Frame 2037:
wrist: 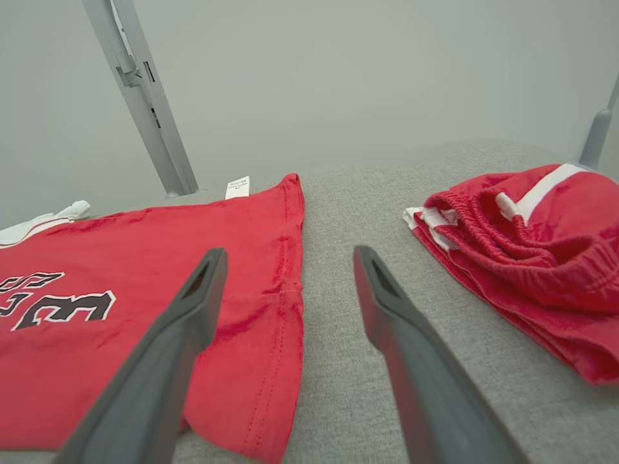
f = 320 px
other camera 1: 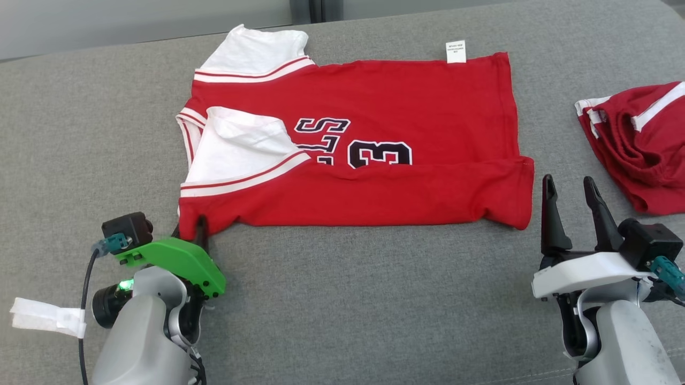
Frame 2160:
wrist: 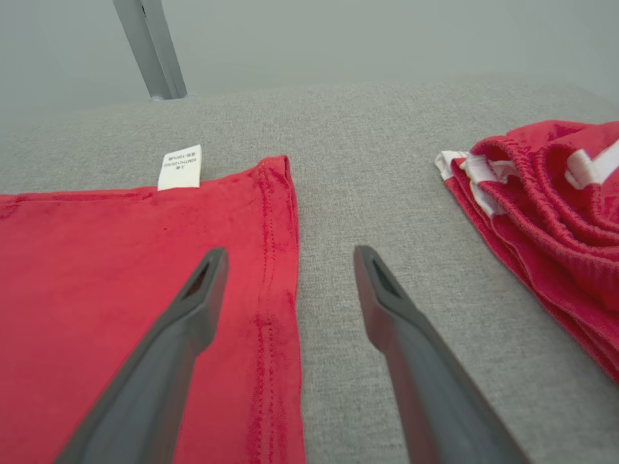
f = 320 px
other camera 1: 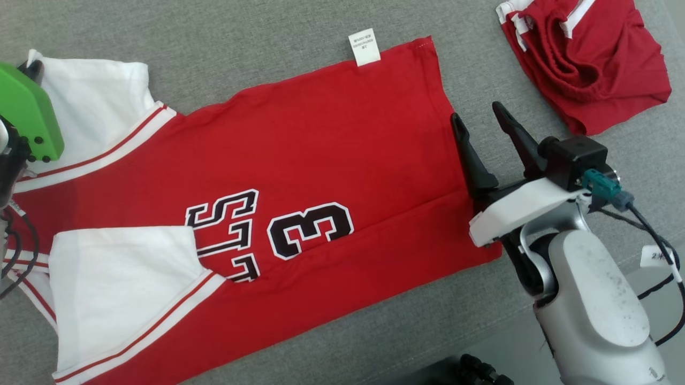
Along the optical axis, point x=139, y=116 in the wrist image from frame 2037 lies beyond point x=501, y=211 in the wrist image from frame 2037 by 37.1 cm.
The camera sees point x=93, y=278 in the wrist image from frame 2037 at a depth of 25.2 cm.
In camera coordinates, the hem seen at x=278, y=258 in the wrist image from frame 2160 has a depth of 16.1 cm.
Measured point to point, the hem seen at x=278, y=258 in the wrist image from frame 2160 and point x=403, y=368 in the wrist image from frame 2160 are 9.7 cm apart.
